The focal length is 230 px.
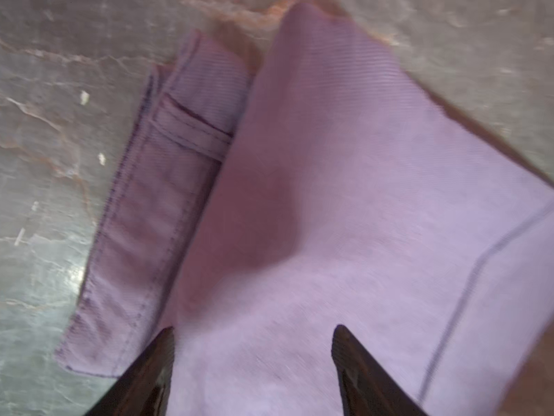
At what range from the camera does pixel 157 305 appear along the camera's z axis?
0.13 m

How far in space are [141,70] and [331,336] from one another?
0.584 ft

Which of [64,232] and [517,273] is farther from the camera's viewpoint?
[517,273]

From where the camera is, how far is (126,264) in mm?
126

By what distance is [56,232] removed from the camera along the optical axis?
116 mm

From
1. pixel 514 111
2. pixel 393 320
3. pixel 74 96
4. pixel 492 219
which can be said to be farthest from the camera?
pixel 514 111

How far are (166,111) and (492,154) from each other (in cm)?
22.0

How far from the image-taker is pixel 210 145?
12.9 centimetres

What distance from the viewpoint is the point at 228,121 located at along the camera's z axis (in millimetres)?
129

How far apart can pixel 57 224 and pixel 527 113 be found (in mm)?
344

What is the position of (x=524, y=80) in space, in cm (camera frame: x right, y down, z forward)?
(19.2, -9.4, 20.4)

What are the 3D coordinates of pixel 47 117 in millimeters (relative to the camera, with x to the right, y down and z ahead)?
(-116, -43, 106)

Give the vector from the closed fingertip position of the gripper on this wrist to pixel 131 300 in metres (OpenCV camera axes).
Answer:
(-0.075, 0.000, 0.034)

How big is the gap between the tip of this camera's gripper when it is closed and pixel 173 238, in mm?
71

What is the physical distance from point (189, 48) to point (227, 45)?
0.02m

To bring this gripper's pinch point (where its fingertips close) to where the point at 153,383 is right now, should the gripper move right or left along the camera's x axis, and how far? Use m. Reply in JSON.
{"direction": "left", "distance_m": 0.030}

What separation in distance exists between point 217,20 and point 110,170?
0.10m

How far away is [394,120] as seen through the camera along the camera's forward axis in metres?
0.14

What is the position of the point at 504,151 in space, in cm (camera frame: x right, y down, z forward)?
(18.1, -4.2, 20.7)

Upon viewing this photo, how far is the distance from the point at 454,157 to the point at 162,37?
0.19 meters

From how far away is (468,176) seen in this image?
6.80 inches

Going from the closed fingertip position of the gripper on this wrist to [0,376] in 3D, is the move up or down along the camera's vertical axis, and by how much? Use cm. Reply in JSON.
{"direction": "down", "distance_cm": 4.0}

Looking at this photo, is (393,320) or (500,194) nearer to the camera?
(393,320)

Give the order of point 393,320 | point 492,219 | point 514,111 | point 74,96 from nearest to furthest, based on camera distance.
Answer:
point 74,96, point 393,320, point 492,219, point 514,111

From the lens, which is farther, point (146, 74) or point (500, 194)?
point (500, 194)

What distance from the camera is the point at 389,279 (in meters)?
0.15

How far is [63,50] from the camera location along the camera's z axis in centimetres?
10.4
